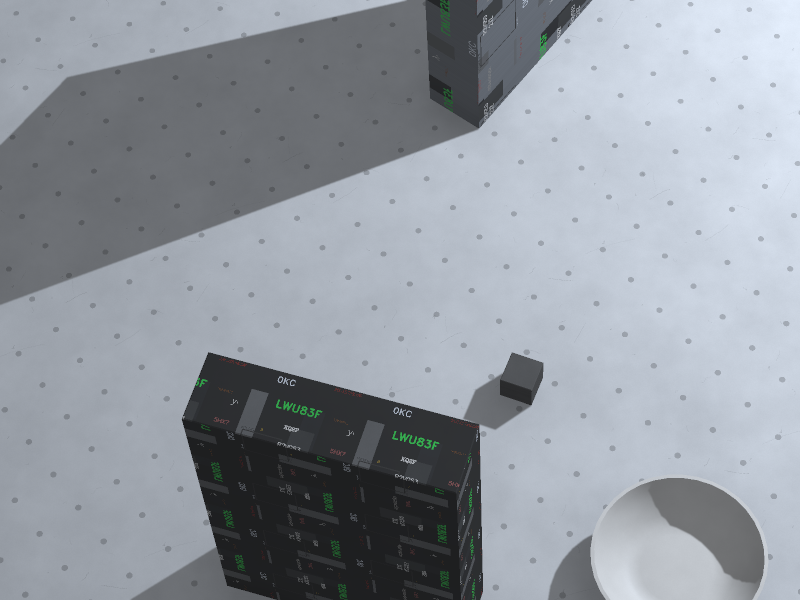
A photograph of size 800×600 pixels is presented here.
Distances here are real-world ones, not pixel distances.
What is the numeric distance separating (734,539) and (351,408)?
0.418 meters

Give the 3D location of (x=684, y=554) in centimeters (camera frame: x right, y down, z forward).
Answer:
(23.1, 20.7, 190.9)

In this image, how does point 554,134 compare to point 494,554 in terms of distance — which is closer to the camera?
point 494,554

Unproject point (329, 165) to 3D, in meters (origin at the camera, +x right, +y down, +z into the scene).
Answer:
(-0.063, -0.121, 2.108)

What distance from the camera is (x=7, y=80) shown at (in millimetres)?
2166

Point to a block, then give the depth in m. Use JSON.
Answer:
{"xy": [521, 378], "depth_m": 1.965}

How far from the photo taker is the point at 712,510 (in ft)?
6.279

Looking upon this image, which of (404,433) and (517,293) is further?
(517,293)

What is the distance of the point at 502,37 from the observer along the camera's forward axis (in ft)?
6.707

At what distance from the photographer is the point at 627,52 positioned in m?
2.154

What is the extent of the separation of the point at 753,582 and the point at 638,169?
1.350ft

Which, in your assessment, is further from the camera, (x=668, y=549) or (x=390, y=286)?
(x=390, y=286)

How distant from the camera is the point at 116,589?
1.918m

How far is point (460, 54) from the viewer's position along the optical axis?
2038 mm

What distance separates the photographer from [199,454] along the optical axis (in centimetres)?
169.1

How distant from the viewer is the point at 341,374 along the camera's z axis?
2005 millimetres

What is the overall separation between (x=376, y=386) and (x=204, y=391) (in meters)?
0.364

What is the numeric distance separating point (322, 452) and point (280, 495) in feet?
0.318
